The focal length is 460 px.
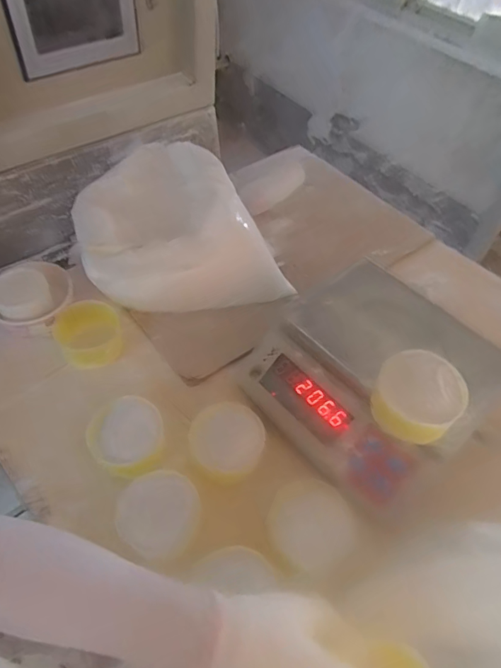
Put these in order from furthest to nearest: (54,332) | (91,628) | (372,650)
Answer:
(54,332), (372,650), (91,628)

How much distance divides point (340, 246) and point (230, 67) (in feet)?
5.762

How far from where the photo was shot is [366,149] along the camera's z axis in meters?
2.182

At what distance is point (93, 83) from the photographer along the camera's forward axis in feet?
2.248

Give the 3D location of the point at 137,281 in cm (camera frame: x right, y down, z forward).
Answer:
(-15.9, -7.3, 64.3)

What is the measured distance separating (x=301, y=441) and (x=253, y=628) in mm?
266

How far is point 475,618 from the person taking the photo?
37.6cm

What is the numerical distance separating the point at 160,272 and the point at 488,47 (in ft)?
5.215

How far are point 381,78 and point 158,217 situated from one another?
1670 mm

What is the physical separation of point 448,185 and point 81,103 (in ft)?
5.539

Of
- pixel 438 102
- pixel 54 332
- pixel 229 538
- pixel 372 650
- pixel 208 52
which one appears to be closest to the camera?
pixel 372 650

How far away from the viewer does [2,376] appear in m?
0.636

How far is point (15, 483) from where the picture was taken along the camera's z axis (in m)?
0.560

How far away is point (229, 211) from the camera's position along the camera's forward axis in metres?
0.682

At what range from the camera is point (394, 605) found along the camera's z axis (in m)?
0.410

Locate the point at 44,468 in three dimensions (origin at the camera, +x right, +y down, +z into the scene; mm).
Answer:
(-257, 168, 571)

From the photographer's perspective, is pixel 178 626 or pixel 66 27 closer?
pixel 178 626

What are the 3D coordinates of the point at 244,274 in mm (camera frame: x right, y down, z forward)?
(-9, -92, 705)

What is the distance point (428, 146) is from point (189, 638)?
207.6 centimetres

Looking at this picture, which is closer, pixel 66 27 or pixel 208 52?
pixel 66 27

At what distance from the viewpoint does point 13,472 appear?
568 mm

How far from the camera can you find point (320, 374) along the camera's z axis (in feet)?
1.929
